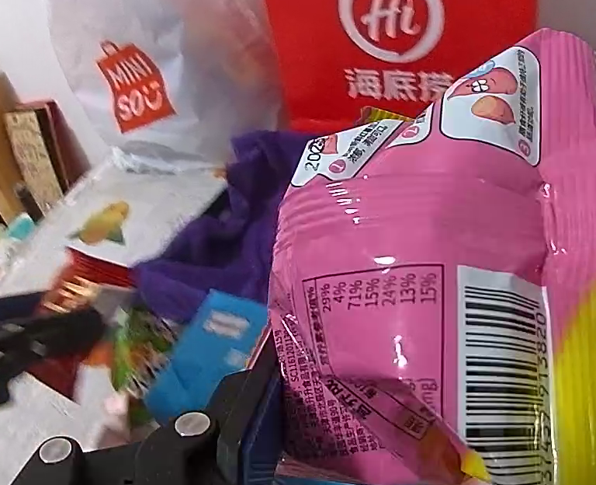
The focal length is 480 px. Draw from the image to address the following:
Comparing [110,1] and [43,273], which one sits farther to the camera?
[43,273]

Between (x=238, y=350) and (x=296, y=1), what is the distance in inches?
11.12

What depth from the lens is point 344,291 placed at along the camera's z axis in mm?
80

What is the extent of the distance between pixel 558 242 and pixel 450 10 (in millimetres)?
309

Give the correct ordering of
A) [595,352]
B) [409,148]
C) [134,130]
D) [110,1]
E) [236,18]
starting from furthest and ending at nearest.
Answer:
1. [134,130]
2. [236,18]
3. [110,1]
4. [409,148]
5. [595,352]

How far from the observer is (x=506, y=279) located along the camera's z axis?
69mm

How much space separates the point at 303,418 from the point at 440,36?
1.072 feet

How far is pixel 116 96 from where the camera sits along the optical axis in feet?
1.593

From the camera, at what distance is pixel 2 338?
15.5 cm

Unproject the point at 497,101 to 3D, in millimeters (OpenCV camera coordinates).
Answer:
(36, -26, 80)

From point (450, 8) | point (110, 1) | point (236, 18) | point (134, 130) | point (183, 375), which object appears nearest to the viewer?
point (183, 375)

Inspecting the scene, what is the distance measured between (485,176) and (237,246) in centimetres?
33.6

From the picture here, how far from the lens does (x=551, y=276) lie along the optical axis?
0.225ft

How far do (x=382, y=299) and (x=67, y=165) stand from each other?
0.971 meters

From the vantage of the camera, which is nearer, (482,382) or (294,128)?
(482,382)

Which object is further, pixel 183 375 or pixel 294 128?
pixel 294 128

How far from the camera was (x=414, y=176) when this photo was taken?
0.079 meters

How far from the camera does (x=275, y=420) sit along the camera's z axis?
9.2cm

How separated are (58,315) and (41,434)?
0.187 metres

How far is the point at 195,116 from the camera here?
1.497ft

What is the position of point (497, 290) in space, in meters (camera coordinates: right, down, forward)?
(0.030, 0.008, 0.068)

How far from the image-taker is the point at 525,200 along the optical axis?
0.238ft

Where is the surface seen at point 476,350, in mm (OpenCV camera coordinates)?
(26, 17, 67)
